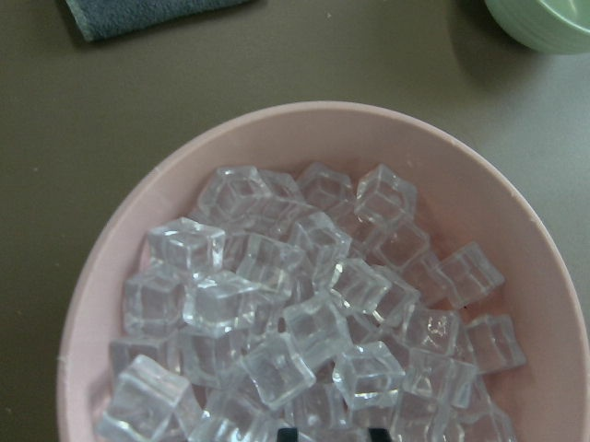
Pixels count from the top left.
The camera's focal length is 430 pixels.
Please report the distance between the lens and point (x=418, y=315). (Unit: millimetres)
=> 211 mm.
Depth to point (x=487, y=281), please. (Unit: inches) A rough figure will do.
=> 8 in.
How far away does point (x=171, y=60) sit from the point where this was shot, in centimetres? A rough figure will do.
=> 27 cm.
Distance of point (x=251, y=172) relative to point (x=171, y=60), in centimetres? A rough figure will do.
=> 12 cm.
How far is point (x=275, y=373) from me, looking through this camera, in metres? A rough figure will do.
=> 0.18 m.
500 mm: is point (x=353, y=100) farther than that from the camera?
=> No.
